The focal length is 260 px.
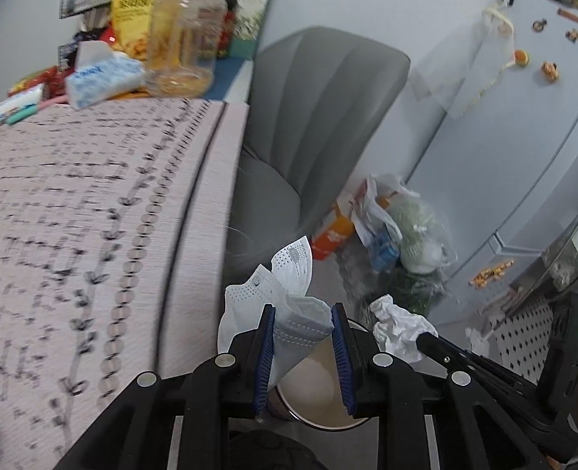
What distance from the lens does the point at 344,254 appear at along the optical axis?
1.116 m

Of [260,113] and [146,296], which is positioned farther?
[260,113]

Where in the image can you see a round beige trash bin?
[318,399]

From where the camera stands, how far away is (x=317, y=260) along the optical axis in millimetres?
1163

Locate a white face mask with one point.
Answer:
(278, 289)

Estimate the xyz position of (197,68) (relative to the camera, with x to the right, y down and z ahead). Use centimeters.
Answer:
(-15.1, -27.0, 34.5)

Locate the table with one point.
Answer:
(67, 236)

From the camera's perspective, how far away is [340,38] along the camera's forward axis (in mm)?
555

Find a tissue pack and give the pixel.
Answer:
(103,79)

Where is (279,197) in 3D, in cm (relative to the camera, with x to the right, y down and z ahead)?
(-2.7, -10.2, 70.6)

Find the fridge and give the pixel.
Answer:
(536, 113)

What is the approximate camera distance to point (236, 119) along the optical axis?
0.338 metres

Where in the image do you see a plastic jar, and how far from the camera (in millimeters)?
(183, 41), 295 millimeters

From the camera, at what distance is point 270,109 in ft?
2.332

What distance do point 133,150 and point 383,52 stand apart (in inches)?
21.42

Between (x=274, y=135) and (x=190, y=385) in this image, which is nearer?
(x=190, y=385)

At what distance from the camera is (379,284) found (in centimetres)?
91.7

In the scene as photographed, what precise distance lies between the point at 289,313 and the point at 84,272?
0.151 metres

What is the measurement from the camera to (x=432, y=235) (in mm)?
782

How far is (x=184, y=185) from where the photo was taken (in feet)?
0.740

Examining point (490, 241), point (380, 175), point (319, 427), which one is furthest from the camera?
point (380, 175)

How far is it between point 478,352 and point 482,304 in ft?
0.901

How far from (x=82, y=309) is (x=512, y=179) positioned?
0.927 meters
